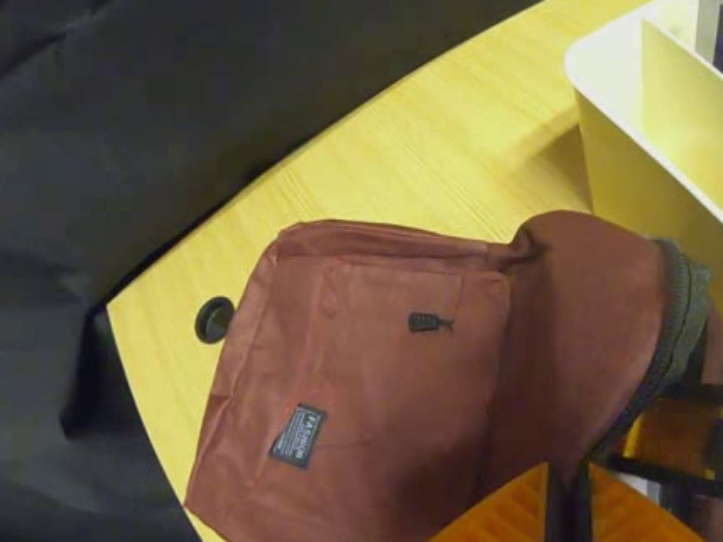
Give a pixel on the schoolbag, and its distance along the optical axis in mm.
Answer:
(419, 397), 353 mm

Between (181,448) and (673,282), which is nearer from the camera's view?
(673,282)

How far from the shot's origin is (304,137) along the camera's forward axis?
1.905 ft

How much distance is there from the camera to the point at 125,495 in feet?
1.815

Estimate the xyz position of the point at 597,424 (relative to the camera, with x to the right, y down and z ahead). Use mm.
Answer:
(70, 56, 151)

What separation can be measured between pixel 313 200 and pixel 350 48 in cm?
17.7

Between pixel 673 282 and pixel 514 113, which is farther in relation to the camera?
pixel 514 113

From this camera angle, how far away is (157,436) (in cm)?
50.4

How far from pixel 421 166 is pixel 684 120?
0.256 metres

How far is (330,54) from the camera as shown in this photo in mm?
495

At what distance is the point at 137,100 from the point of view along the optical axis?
1.388ft

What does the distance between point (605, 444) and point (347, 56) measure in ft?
1.592

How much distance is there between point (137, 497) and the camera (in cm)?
54.3

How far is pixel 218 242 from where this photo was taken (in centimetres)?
57.9

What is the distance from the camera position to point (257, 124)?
0.526 m

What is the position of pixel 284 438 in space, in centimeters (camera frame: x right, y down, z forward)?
(-6.1, 13.1, 36.7)

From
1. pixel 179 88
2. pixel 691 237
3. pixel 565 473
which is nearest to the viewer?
pixel 565 473

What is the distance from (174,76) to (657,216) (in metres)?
0.410
